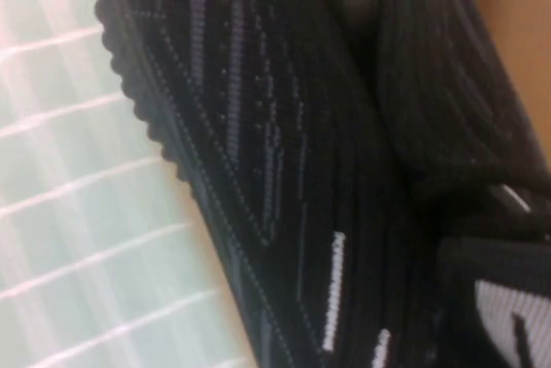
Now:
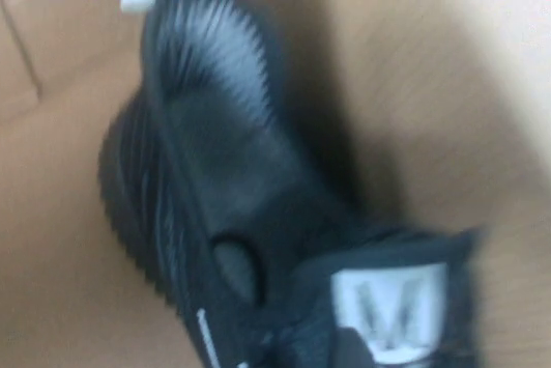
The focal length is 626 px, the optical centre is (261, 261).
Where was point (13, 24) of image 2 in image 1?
out of view
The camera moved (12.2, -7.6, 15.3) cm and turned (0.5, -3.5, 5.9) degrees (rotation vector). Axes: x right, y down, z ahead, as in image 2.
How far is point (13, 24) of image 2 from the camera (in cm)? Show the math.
Same point in image 1: out of view, so can't triangulate
Estimated depth ≈ 22.9 cm
